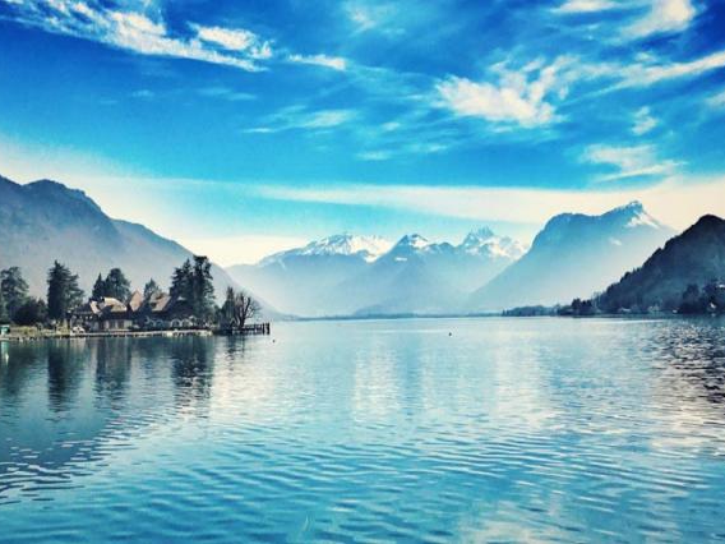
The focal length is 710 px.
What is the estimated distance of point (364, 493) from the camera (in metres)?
29.5

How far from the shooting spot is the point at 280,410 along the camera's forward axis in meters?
53.1

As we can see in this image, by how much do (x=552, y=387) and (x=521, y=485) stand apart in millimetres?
37576

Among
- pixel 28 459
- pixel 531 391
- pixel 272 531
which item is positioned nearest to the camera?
pixel 272 531

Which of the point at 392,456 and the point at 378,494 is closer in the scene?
the point at 378,494

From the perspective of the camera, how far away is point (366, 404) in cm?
5674

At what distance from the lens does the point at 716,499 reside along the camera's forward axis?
1123 inches

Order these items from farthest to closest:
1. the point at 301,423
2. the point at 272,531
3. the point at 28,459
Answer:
the point at 301,423 → the point at 28,459 → the point at 272,531

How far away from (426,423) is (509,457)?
11194mm

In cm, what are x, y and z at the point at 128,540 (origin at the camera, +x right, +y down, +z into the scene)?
(-786, 902, 2342)

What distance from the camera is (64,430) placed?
43503mm

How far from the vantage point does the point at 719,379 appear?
233ft

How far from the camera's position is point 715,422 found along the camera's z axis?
153 ft

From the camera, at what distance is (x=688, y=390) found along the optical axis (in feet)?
206

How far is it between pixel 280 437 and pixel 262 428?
3.66 m

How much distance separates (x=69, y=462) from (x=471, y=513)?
66.1 feet

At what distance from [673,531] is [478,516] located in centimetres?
645

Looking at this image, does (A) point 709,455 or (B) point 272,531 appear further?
(A) point 709,455

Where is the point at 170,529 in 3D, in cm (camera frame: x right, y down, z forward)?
(-676, 905, 2465)

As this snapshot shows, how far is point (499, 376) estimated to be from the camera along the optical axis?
7867 centimetres

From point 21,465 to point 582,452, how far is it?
2819 cm

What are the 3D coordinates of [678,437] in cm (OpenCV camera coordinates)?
(1773, 932, 4140)

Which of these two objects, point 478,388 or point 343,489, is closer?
point 343,489
